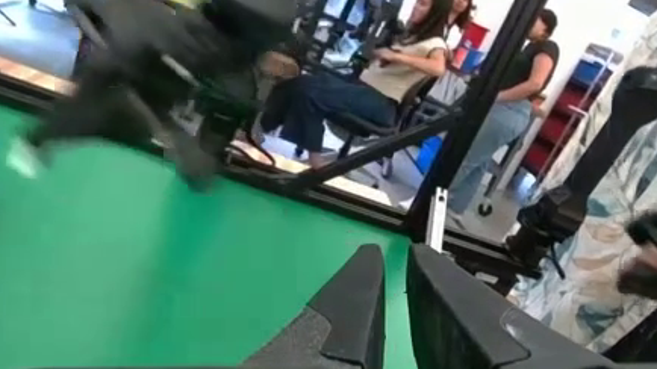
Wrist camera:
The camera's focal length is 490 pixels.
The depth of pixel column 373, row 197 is 86.7cm.
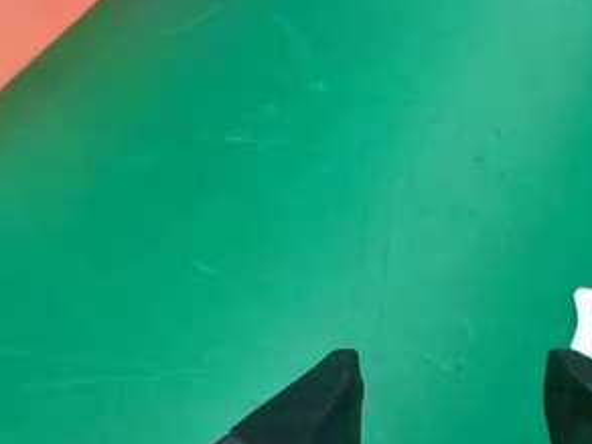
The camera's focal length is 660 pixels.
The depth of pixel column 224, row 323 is 22.3cm.
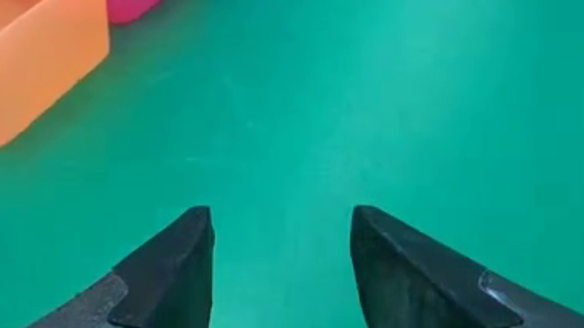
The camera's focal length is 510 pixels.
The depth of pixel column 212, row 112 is 30.1cm.
